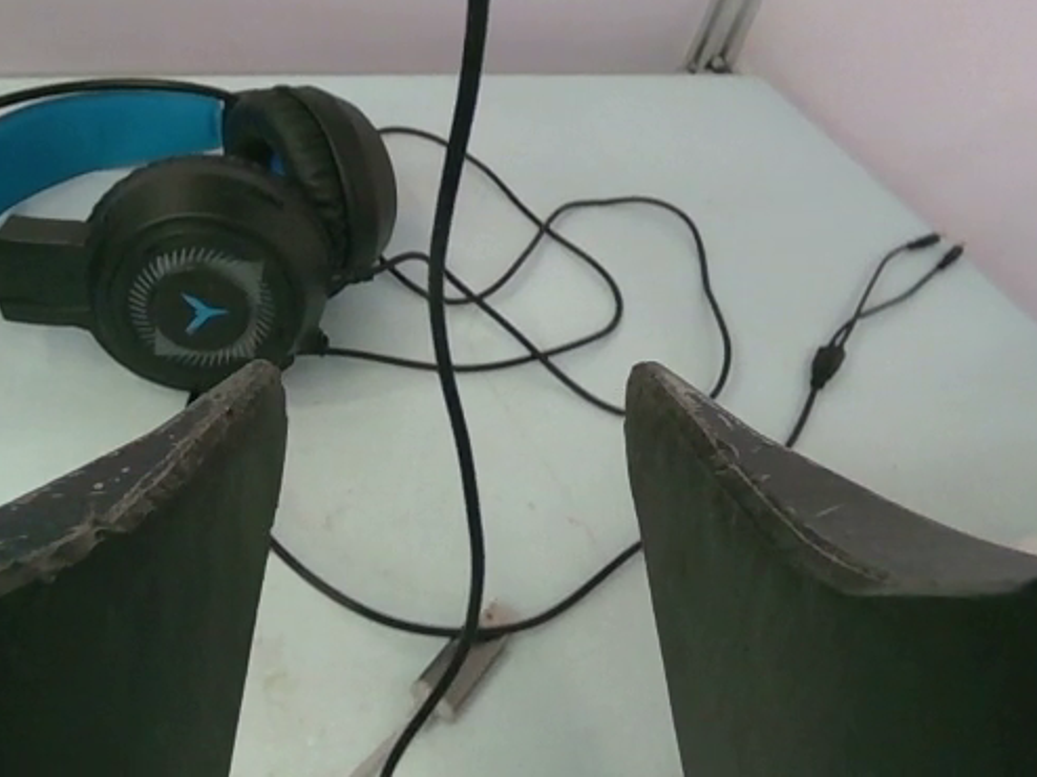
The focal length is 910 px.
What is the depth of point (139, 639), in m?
0.083
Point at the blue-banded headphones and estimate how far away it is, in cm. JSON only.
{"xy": [246, 219], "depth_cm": 34.3}
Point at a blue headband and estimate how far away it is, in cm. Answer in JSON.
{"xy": [72, 135], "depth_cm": 46.8}
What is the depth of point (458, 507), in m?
0.382
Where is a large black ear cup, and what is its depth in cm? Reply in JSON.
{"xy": [294, 131], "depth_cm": 39.6}
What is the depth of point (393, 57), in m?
0.726
